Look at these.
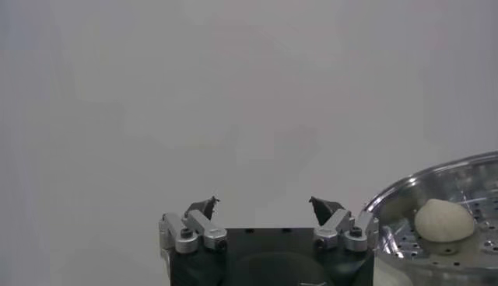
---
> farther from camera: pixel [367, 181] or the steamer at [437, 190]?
pixel [367, 181]
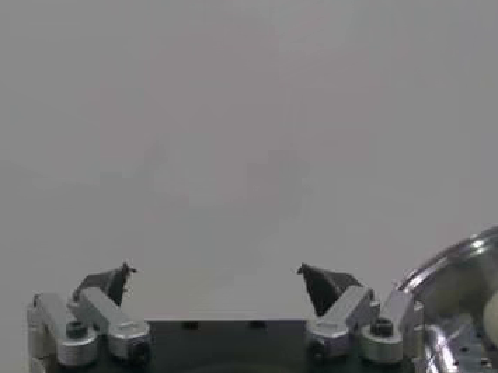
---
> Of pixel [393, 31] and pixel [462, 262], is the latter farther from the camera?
no
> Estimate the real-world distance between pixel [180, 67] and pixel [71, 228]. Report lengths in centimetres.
about 23.2 cm
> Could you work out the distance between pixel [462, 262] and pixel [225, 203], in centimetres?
about 25.7 cm
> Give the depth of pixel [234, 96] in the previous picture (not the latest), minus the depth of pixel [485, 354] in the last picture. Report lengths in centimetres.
13.0 cm
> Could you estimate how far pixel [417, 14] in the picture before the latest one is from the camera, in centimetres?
about 60.7 cm
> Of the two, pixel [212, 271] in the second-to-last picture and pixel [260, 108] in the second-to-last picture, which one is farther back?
pixel [260, 108] in the second-to-last picture
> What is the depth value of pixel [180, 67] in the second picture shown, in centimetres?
about 54.7 cm
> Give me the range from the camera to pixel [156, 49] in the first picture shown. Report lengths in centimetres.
about 54.7 cm
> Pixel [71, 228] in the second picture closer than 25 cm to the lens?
no
